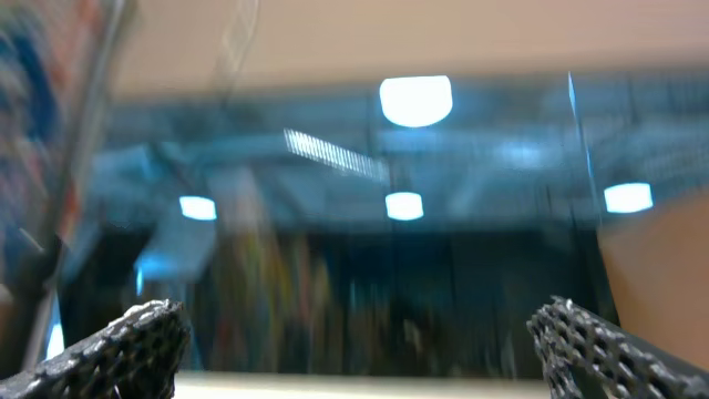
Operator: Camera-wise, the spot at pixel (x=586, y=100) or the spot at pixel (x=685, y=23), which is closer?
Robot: The spot at pixel (x=685, y=23).
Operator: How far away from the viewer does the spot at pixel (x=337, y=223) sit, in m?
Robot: 1.83 m.
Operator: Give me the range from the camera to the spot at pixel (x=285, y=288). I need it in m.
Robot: 1.80 m.
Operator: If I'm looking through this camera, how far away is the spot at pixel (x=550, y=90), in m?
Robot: 1.60 m.
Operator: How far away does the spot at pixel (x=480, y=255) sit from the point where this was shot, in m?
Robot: 1.71 m.
